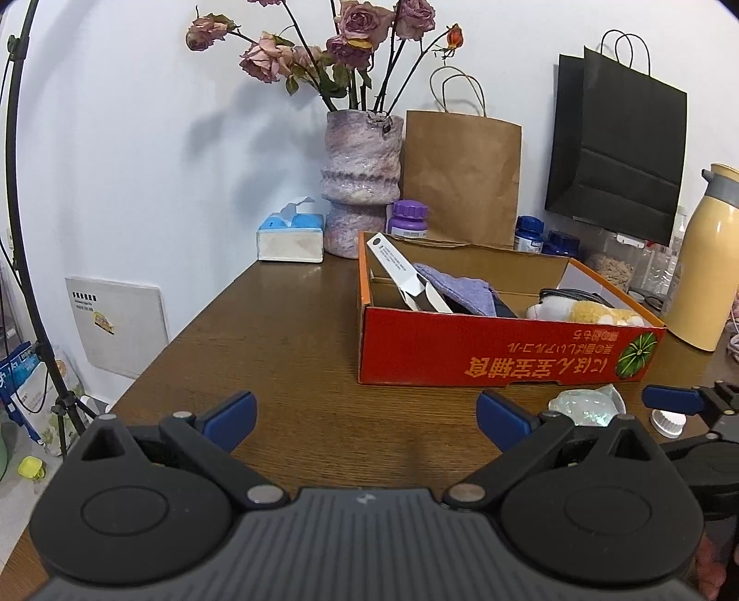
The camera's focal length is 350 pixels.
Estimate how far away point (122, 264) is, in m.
0.729
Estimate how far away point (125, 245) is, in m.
0.705
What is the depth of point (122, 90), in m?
0.533
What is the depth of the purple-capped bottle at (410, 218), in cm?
55.2
